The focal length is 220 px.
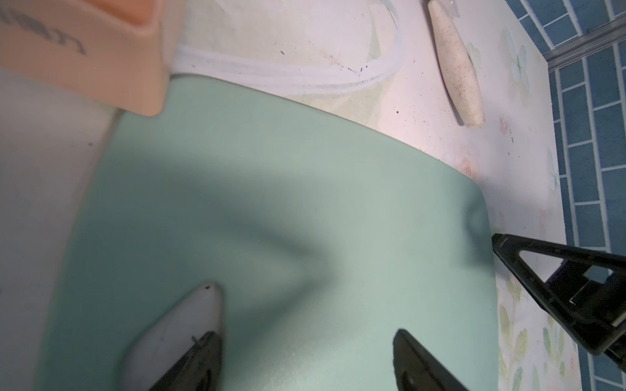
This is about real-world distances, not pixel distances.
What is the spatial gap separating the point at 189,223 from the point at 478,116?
0.907 feet

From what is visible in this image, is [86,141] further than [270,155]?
No

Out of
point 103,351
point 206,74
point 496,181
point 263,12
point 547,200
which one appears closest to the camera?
point 103,351

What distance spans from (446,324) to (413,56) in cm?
22.2

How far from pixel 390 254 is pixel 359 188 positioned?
0.166 feet

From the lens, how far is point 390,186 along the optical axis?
0.544ft

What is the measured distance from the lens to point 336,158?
141 mm

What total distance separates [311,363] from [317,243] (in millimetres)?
59

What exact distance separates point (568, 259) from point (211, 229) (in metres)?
0.296

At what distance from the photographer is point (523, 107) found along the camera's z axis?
38.8 centimetres

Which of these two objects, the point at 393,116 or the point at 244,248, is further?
the point at 393,116

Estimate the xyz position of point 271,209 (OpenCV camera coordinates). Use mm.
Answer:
(-21, 7, 113)

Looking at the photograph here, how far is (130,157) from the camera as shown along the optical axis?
0.275 feet

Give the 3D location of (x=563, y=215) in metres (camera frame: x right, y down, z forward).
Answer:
(0.587, 0.044, 0.527)

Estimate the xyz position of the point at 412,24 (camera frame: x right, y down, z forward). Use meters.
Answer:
(0.091, -0.146, 0.209)

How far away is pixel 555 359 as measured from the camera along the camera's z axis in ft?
1.208

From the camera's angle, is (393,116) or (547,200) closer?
(393,116)

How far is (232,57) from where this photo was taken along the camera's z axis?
111mm

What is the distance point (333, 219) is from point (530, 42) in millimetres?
601

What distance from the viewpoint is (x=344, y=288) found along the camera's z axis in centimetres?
13.3

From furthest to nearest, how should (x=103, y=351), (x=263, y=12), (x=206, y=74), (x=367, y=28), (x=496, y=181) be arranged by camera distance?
(x=496, y=181) → (x=367, y=28) → (x=263, y=12) → (x=206, y=74) → (x=103, y=351)

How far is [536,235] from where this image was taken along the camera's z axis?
1.206ft

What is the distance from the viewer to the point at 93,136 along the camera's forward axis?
0.261 feet
